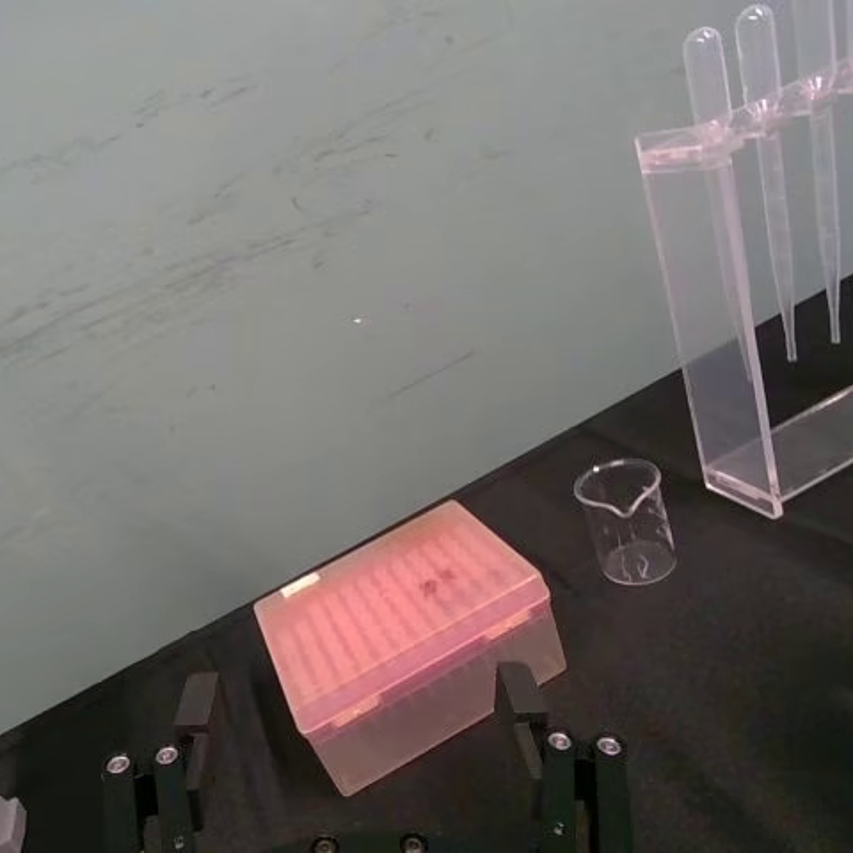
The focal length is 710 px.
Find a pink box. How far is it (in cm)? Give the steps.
Location: (400, 629)
Endpoints: (289, 707), (537, 569)
Apparent size = sqrt((537 - 289)^2 + (707 - 569)^2) = 284 px
Physical size ≈ 11.5 cm
Depth = focal length * physical size / apparent size = 710 * 11.5 / 284 = 28.8 cm
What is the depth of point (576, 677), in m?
0.30
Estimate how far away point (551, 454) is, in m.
0.46
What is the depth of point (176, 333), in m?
0.61
